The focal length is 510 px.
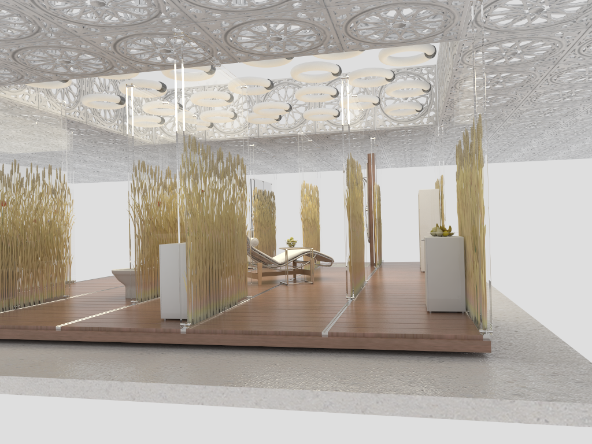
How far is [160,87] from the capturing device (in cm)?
775

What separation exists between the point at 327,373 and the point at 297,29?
329 cm

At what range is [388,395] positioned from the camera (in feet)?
10.2

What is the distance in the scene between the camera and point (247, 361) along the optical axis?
3976mm

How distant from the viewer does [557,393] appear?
120 inches

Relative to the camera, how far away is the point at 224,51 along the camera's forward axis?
5586 mm

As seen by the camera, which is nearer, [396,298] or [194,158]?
[194,158]

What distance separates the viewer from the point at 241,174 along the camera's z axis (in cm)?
599

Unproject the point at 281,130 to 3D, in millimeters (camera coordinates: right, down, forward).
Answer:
(-300, -1931, 10873)

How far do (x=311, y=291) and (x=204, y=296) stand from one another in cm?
232

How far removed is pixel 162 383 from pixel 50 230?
3.81 meters

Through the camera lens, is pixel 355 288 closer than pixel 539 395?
No

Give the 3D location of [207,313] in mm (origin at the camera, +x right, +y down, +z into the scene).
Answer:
(-842, 876, 4899)

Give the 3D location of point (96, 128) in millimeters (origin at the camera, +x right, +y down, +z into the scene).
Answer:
(-3698, -1744, 9518)

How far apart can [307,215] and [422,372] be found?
20.5ft

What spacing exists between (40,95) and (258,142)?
18.9 feet

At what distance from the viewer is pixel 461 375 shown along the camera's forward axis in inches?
136

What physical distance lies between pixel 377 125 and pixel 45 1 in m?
7.20

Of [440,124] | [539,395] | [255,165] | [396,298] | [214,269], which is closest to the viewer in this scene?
[539,395]

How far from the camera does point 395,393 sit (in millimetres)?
3128

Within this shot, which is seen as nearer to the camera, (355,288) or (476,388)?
(476,388)

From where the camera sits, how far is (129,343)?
469cm

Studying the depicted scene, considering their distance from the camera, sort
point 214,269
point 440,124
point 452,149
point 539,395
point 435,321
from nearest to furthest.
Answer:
point 539,395 < point 435,321 < point 214,269 < point 440,124 < point 452,149
